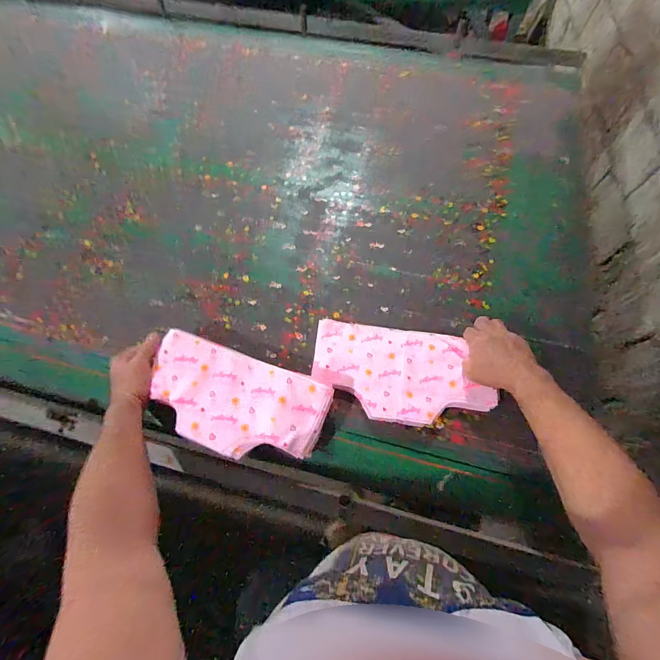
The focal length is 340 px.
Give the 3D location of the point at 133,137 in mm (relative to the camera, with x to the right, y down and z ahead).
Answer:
(-522, -512, 894)

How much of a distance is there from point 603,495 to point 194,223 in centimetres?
86.1

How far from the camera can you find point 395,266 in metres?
0.73

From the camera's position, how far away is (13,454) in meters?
0.51

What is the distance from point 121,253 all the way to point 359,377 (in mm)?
593

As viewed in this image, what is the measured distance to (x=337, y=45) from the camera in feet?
3.50

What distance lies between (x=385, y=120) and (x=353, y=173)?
198 mm

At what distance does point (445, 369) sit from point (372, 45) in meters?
1.09

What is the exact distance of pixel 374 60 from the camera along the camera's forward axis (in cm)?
101.4

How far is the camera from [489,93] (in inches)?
35.63

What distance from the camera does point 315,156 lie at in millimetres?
855

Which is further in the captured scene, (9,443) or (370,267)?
(370,267)

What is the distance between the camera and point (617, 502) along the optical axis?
383 millimetres

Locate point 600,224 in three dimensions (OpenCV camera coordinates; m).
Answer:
(1.221, -0.477, 1.522)

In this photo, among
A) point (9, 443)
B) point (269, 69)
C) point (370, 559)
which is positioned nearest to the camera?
point (370, 559)

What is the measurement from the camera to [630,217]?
1393mm

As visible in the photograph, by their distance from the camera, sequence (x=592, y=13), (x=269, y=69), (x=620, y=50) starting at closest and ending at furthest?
(x=269, y=69) < (x=620, y=50) < (x=592, y=13)

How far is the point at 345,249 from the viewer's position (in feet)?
2.45

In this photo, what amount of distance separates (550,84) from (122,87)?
3.837 ft

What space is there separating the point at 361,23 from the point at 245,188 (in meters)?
0.79

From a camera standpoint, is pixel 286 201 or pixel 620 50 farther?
pixel 620 50

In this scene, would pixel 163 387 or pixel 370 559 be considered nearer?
pixel 370 559

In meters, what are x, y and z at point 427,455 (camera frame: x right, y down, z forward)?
(0.170, 0.218, 0.586)
